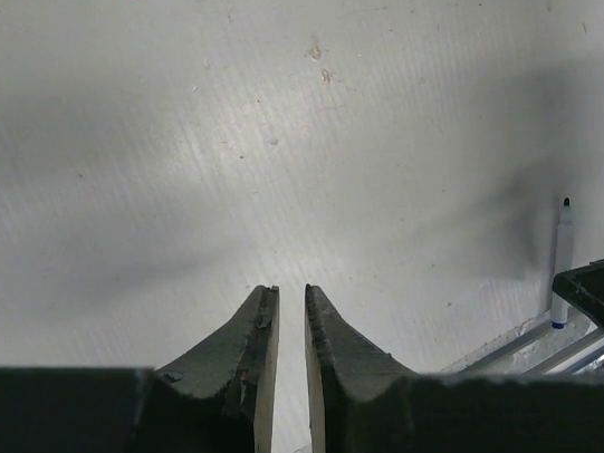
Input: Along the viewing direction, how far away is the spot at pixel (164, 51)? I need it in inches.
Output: Approximately 7.5 inches.
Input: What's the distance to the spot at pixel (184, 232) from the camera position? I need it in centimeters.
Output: Approximately 20.6 centimeters.
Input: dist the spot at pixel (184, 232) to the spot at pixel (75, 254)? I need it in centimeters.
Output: Approximately 4.9 centimeters.
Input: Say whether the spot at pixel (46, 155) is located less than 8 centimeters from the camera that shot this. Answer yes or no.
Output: No.
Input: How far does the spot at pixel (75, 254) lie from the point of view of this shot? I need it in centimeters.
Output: Approximately 19.1 centimeters.
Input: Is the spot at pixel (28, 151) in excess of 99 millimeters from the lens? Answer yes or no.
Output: Yes.
